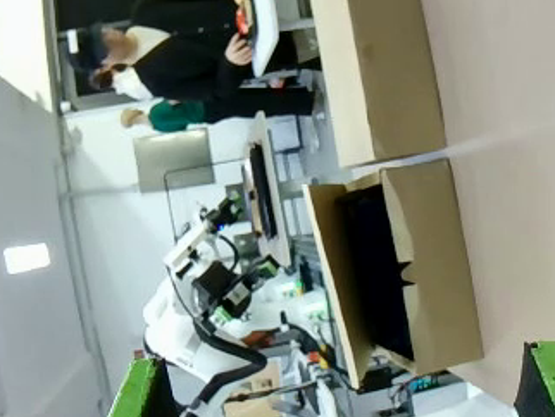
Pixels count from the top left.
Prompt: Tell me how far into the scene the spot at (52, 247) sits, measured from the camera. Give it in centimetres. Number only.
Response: 507.9

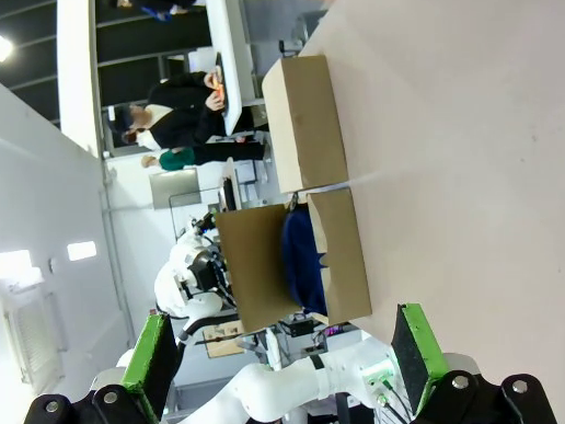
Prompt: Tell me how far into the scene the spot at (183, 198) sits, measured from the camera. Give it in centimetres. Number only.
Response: 579.7

